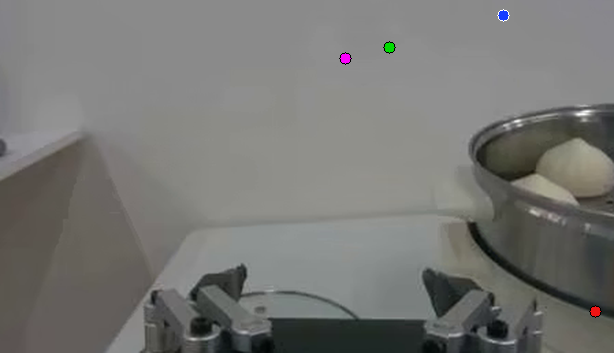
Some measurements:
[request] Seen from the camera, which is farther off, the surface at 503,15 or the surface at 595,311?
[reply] The surface at 503,15.
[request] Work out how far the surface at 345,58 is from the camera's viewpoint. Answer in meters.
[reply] 0.707 meters.
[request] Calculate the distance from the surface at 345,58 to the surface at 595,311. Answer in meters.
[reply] 0.515 meters.
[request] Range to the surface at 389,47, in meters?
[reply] 0.693 meters.
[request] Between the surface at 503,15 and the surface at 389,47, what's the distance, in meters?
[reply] 0.175 meters.
